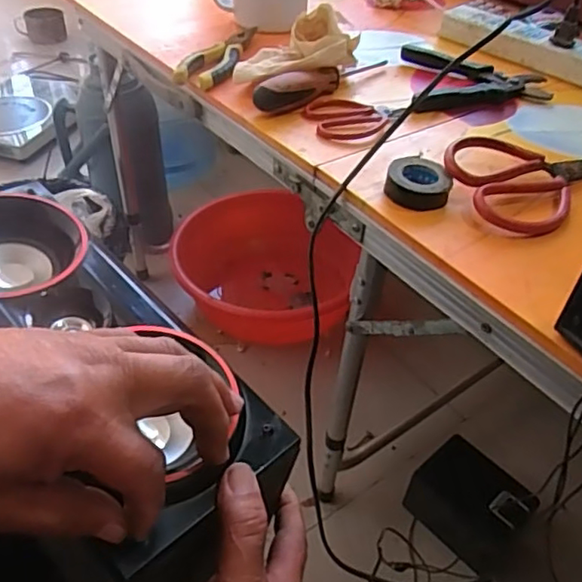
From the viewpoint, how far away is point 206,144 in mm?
1456

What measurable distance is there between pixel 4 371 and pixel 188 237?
0.984 metres

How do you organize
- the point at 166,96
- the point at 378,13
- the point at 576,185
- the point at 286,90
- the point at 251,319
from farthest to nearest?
1. the point at 251,319
2. the point at 378,13
3. the point at 166,96
4. the point at 286,90
5. the point at 576,185

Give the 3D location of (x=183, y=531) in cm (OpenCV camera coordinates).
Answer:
(-5.2, 11.6, 28.9)

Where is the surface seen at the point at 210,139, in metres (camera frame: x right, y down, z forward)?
(-0.195, -0.367, 1.453)

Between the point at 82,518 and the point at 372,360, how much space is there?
88.6cm

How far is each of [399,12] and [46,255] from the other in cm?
65.4

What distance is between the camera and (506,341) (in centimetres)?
41.9

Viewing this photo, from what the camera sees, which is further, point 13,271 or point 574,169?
point 574,169

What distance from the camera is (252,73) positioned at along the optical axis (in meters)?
0.616

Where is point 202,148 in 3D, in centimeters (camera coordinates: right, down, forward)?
(-21.5, -34.5, 145.4)

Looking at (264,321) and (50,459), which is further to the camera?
(264,321)

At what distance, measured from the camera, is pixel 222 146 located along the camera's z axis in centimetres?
147.4

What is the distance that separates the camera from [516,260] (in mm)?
448

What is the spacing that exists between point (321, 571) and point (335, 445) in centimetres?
16.0

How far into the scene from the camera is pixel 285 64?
1.986ft

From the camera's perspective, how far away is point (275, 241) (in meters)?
1.223

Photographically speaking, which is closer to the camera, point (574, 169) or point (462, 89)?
point (574, 169)

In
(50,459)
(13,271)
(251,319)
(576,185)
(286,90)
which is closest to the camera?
(50,459)

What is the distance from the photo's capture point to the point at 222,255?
1.218 meters

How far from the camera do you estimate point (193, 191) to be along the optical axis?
1.456 metres

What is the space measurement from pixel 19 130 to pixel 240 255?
770mm

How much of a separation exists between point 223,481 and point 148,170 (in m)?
0.965
